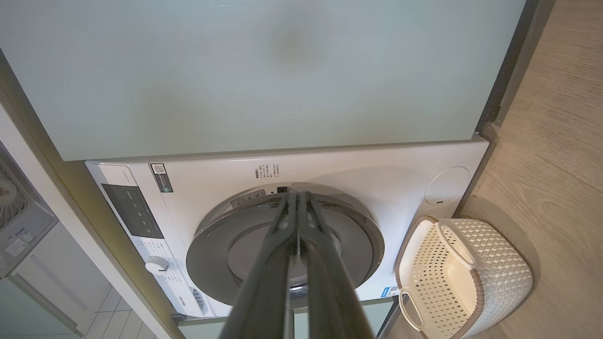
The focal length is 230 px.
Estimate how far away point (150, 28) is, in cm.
30.1
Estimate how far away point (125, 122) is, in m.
0.364
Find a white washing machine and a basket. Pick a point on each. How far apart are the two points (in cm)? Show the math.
White washing machine: at (193, 203), depth ≈ 46.1 cm
Basket: at (463, 292), depth ≈ 59.9 cm
Gap in the image plane ≈ 70.4 cm
Depth gap = 59.9 - 46.1 = 13.8 cm
Total distance = √(gap in the image plane² + depth gap²) = √(70.4² + 13.8²) = 71.7 cm
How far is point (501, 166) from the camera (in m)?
0.485
